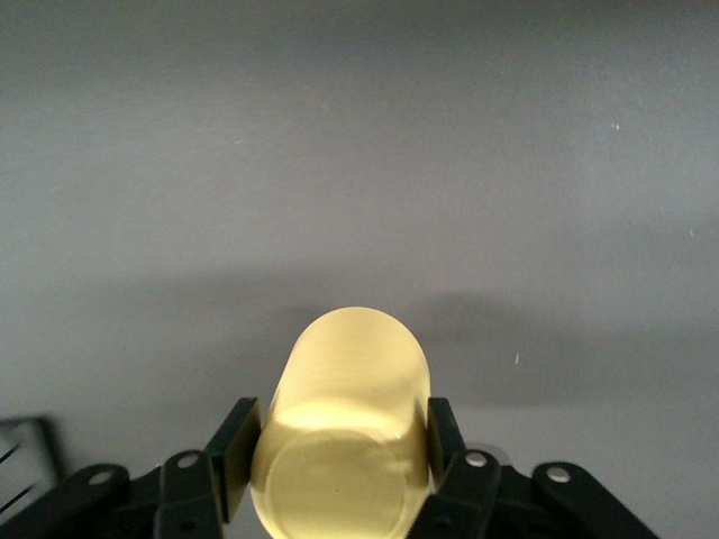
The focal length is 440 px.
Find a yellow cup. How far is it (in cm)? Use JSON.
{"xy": [340, 459], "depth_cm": 12.9}
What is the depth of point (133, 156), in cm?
29.5
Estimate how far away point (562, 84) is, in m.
0.257
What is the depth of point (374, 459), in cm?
12.8
